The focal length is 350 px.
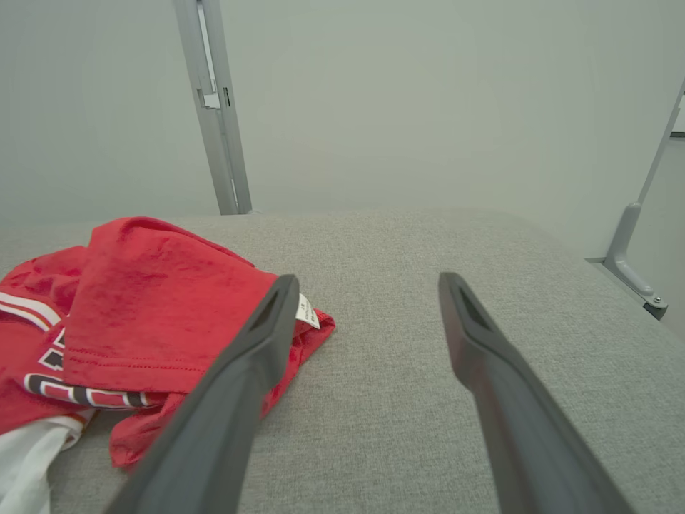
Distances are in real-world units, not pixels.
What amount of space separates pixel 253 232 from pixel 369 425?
27.7 centimetres

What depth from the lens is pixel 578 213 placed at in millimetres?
859

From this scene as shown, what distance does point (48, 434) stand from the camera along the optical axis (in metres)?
0.19

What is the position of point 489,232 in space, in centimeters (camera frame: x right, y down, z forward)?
(18.3, -3.0, 42.9)

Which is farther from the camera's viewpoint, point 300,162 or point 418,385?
point 300,162

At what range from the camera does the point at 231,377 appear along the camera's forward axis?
0.245 ft

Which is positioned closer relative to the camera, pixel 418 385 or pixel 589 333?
pixel 418 385

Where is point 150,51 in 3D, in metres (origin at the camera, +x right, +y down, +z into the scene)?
(-0.327, -0.351, 0.597)

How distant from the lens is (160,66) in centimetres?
61.0

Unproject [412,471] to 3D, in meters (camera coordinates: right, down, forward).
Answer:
(0.039, 0.120, 0.193)

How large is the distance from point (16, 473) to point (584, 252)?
3.687 feet

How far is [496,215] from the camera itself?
18.58 inches

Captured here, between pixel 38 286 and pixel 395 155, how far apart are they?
0.62 meters

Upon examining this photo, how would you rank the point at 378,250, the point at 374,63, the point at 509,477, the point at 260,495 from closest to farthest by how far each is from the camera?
the point at 509,477, the point at 260,495, the point at 378,250, the point at 374,63

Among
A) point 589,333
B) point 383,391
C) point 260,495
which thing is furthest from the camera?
point 589,333

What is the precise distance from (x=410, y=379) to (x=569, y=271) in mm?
234

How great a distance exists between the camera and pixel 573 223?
873 mm

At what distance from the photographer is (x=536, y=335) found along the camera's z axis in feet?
0.90

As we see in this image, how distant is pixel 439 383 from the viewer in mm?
236

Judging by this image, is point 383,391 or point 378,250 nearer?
point 383,391

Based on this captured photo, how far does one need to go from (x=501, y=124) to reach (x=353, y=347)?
0.65 metres

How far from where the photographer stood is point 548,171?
2.578 feet

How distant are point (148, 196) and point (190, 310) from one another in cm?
61.7
